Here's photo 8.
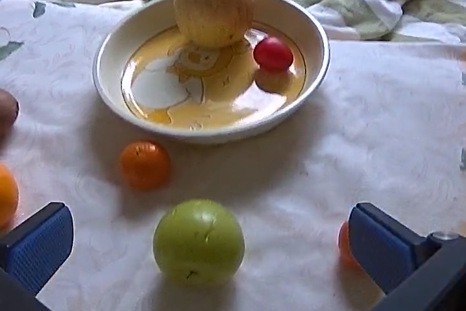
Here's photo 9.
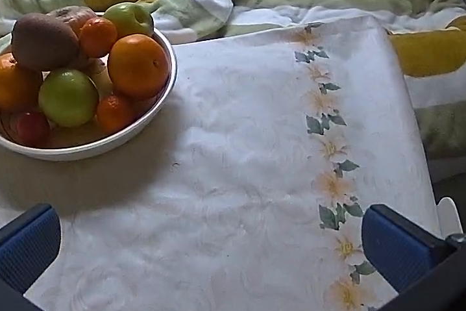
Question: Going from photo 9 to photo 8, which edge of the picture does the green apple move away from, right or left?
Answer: left

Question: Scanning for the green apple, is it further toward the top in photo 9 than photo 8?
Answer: yes

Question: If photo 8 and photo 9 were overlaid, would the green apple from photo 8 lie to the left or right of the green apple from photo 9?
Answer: right

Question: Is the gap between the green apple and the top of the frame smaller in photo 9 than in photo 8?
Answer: yes

